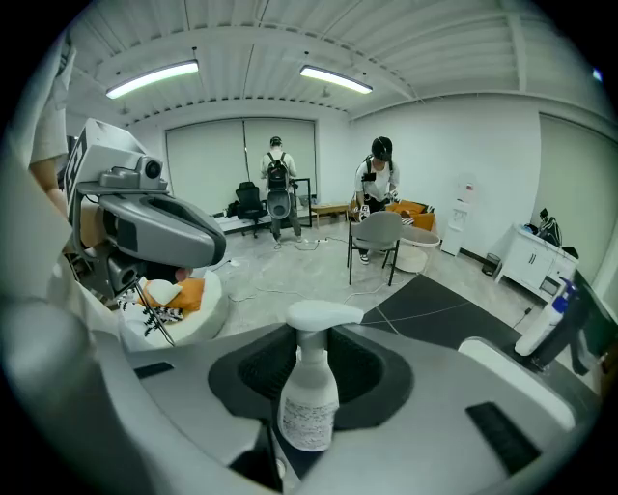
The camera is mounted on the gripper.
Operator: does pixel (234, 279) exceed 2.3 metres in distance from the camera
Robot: no
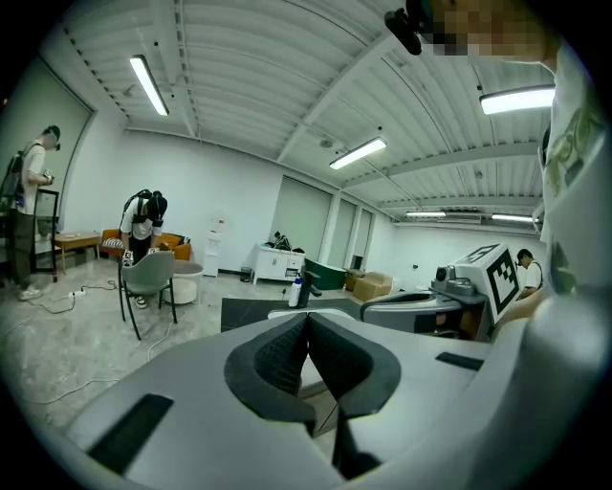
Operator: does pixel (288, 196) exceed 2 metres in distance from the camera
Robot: yes
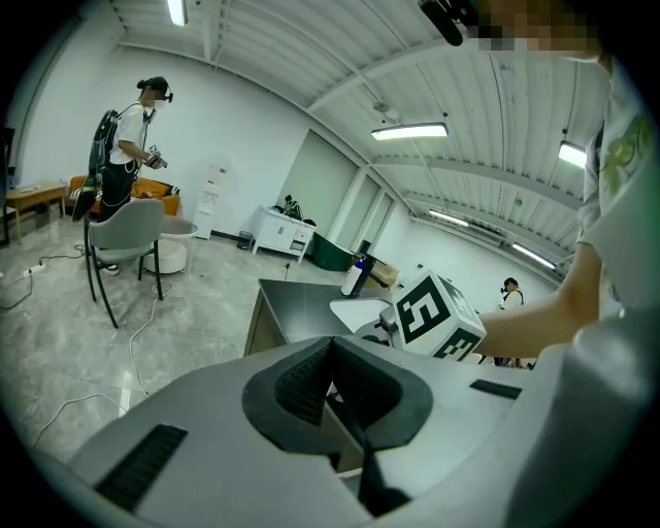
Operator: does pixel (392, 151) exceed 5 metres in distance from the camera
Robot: no
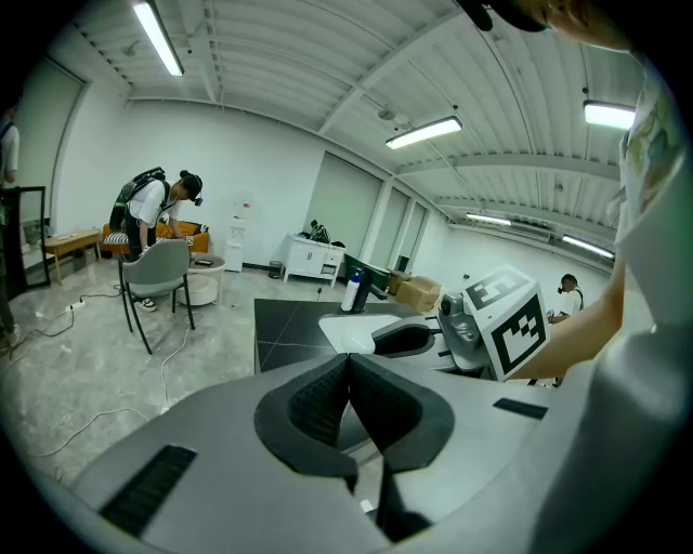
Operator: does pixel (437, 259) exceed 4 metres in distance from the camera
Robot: yes
